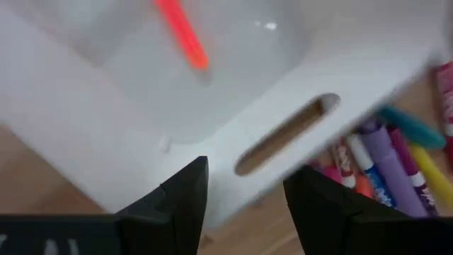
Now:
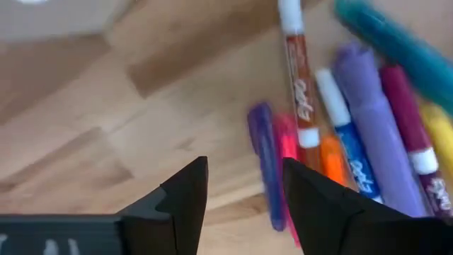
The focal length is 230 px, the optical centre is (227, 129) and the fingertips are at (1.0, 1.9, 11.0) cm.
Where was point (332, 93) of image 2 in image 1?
[360, 150]
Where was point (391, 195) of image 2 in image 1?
[402, 204]
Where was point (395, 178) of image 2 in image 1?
[404, 193]
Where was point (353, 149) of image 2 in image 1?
[377, 181]
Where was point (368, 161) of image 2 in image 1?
[386, 187]
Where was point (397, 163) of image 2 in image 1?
[404, 184]
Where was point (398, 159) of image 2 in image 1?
[404, 182]
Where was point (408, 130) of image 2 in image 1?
[406, 163]
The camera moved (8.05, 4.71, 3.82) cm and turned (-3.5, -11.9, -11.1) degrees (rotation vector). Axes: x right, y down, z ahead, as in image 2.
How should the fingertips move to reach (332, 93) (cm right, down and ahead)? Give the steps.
Same point in image 1: (360, 150)
Lens distortion: small
Without the rotation = (360, 150) rotated by (3.5, 11.9, 11.1) degrees = (425, 172)
Disparity in x = 425 − 332 = 93 px
Pixels from centre = 425 − 227 = 198 px
Depth = (focal length × move right − pixels from centre × move ahead) ÷ disparity = (230 × 8.05 − 198 × 3.82) ÷ 93 = (1851.5 − 756.36) ÷ 93 = 1095.14 ÷ 93 = 11.8 cm
Right of the camera = (x − centre x) × depth ÷ focal length = (332 − 227) × 11.8 ÷ 230 = 5.4 cm
Down from the camera = (y − centre y) × depth ÷ focal length = (93 − 129) × 11.8 ÷ 230 = -1.8 cm
Offset = (right, down, depth) − fingertips = (5.4, -1.8, 11.8) − (1.0, 1.9, 11.0) = (4.4, -3.7, 0.8) cm
Between the fingers? no
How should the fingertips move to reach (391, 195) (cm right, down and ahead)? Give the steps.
Same point in image 1: (402, 204)
Lens distortion: small
Without the rotation = (402, 204) rotated by (3.5, 11.9, 11.1) degrees = (465, 245)
Disparity in x = 465 − 391 = 74 px
Pixels from centre = 465 − 227 = 238 px
Depth = (focal length × move right − pixels from centre × move ahead) ÷ disparity = (230 × 8.05 − 238 × 3.82) ÷ 74 = (1851.5 − 909.16) ÷ 74 = 942.34 ÷ 74 = 12.7 cm
Right of the camera = (x − centre x) × depth ÷ focal length = (391 − 227) × 12.7 ÷ 230 = 9.1 cm
Down from the camera = (y − centre y) × depth ÷ focal length = (195 − 129) × 12.7 ÷ 230 = 3.6 cm
Offset = (right, down, depth) − fingertips = (9.1, 3.6, 12.7) − (1.0, 1.9, 11.0) = (8.1, 1.7, 1.7) cm
Between the fingers? no
